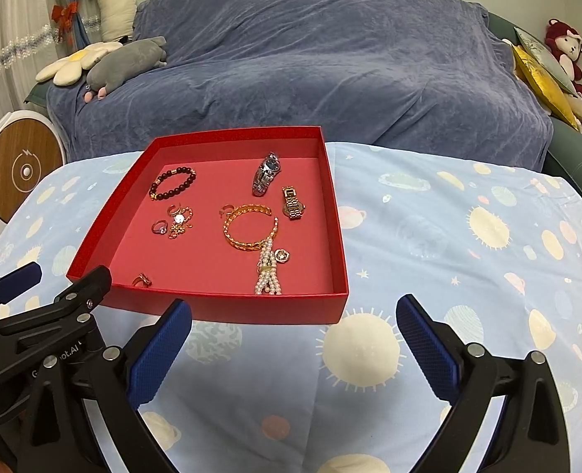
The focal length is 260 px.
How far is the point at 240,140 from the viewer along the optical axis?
324mm

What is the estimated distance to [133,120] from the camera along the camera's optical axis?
744 mm

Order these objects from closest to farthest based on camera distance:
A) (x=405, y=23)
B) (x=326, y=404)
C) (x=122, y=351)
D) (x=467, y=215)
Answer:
1. (x=122, y=351)
2. (x=326, y=404)
3. (x=467, y=215)
4. (x=405, y=23)

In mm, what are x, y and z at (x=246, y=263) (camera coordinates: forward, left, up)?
(234, 41, -25)

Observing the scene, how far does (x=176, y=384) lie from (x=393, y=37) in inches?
51.03

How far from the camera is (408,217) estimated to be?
9.98 inches

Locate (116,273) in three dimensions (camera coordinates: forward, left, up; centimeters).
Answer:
(22.3, 18.4, -4.1)

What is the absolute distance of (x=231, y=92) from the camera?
27.28 inches

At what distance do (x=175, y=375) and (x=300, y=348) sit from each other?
10.1cm

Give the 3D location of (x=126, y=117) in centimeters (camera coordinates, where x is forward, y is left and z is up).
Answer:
(73.5, 61.9, 43.5)

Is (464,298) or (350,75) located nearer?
(464,298)

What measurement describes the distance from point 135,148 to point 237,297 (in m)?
0.936

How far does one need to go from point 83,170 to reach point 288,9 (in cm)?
104.4

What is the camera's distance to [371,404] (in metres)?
0.147

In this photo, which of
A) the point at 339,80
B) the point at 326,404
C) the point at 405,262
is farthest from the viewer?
the point at 339,80

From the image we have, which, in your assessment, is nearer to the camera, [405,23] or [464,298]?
[464,298]

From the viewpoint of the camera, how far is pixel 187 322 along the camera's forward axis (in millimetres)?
104

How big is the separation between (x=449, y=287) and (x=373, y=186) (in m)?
0.147

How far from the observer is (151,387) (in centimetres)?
6.6

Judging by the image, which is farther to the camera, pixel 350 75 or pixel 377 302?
pixel 350 75

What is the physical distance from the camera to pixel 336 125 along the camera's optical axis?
0.718 m

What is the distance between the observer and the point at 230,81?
0.694 metres

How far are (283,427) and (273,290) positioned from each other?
0.109 meters
